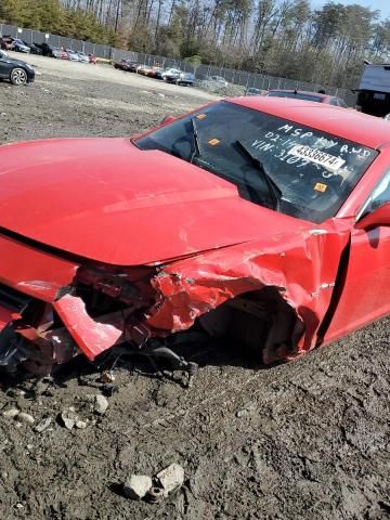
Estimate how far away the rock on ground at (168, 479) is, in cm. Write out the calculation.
Endpoints: (159, 485), (184, 469)
Physical size: about 12.5 cm
Size in pixels = sqrt((184 - 159)^2 + (485 - 469)^2) = 30 px
Focal length: about 540 px
Depth = focal length * physical size / size in pixels = 540 * 12.5 / 30 = 225.0 cm
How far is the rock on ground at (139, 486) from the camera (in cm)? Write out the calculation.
Endpoints: (123, 486), (152, 486)
Physical size: about 12.1 cm
Size in pixels = 152 - 123 = 29 px
Depth = focal length * physical size / size in pixels = 540 * 12.1 / 29 = 225.3 cm
